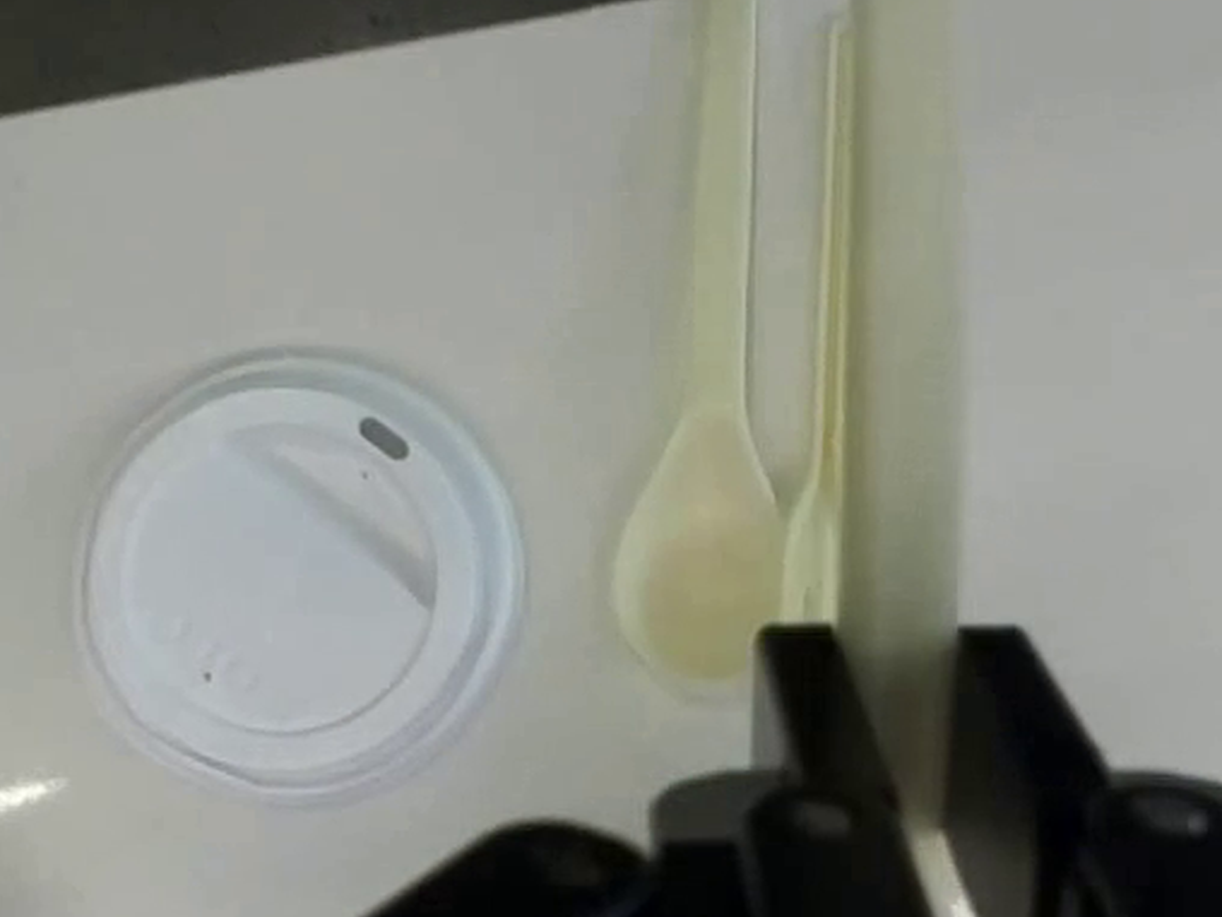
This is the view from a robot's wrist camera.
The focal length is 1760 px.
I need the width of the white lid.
3.4in.
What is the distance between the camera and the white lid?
13.7in.
